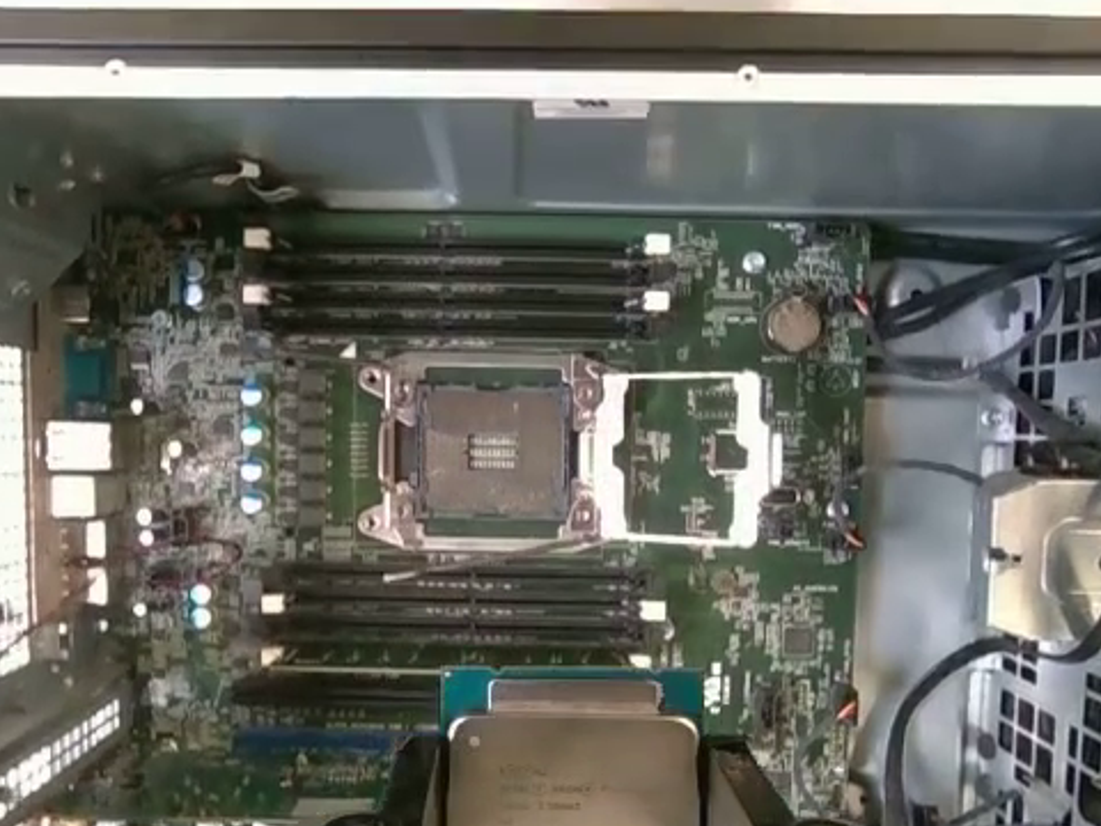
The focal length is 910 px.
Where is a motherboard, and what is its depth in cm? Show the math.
Location: (425, 443)
Edge pixels: (125, 515), (831, 515)
Apparent size = 831 - 125 = 706 px
True size ≈ 27.7 cm
Distance = focal length · true size / apparent size = 910 · 27.7 / 706 = 35.7 cm
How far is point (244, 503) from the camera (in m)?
0.348
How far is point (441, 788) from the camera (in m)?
0.151
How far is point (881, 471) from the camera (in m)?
0.370
